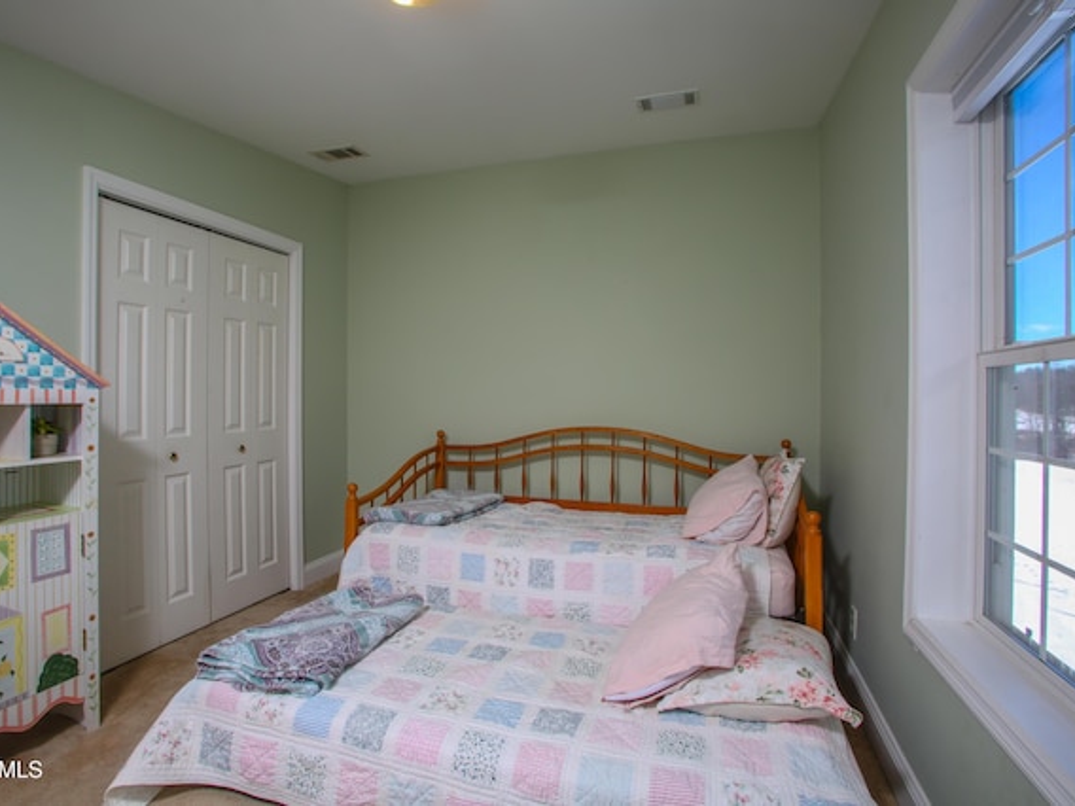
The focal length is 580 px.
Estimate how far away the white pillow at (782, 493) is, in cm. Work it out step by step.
Edges: (783, 450), (770, 548)
Real span ≈ 38.6 cm
Apparent span = √((783 − 770)² + (548 − 450)²) = 99 px
Distance = focal length × real span / apparent span = 580 × 38.6 / 99 = 226.1 cm
